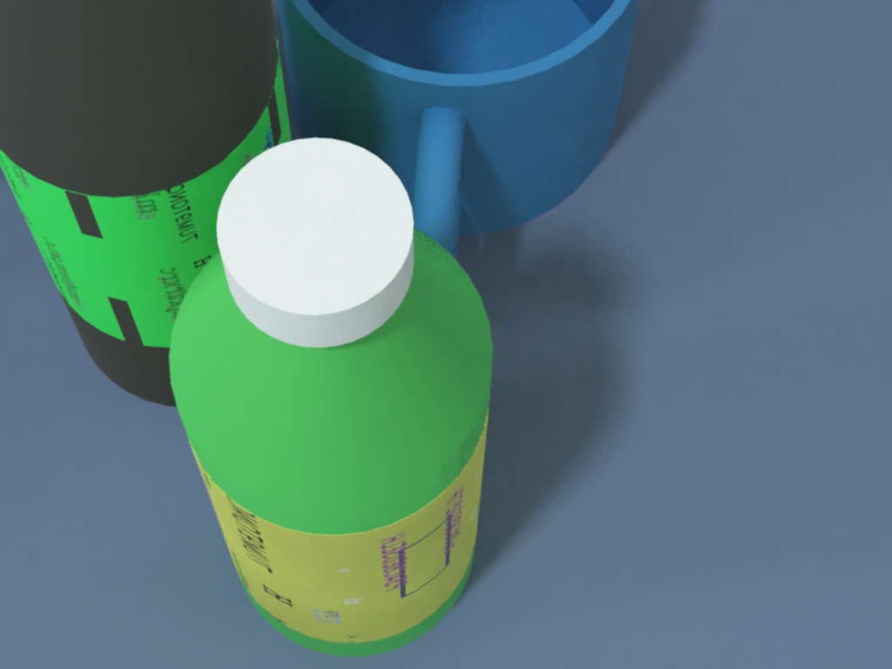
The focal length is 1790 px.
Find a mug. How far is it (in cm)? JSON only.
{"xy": [487, 117], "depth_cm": 40.7}
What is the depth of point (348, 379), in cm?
29.1
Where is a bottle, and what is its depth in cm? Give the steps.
Pixel: (336, 399)
Edges: (192, 447), (491, 343)
Size in pixels = sqrt((491 - 192)^2 + (447 - 343)^2) = 317 px
True size: about 5.6 cm
Distance = focal length * true size / size in pixels = 1790 * 5.6 / 317 = 31.6 cm
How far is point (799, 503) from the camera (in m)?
0.44
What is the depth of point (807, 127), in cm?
47.7
